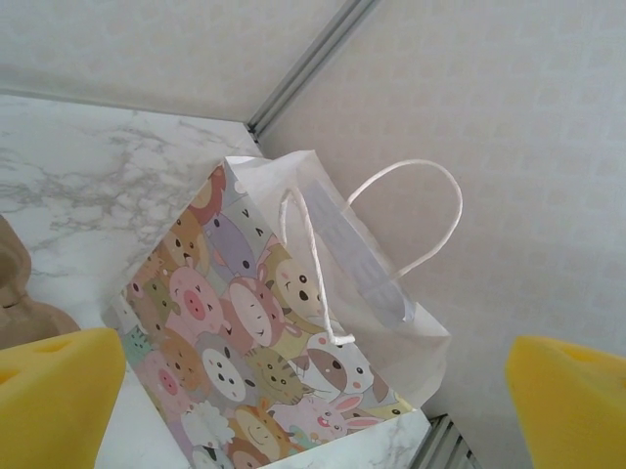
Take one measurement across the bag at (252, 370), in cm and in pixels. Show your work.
Actual span ≈ 20.3 cm
Endpoints: (157, 245), (311, 448)
Span in pixels = sqrt((311 - 157)^2 + (448 - 245)^2) = 255 px
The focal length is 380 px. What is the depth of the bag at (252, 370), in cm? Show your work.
Depth = focal length * actual span / span in pixels = 380 * 20.3 / 255 = 30.3 cm
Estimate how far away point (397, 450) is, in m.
0.592
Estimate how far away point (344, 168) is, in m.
0.788
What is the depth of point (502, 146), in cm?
61.8
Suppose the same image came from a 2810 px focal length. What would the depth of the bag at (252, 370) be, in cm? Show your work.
Depth = focal length * actual span / span in pixels = 2810 * 20.3 / 255 = 223.7 cm
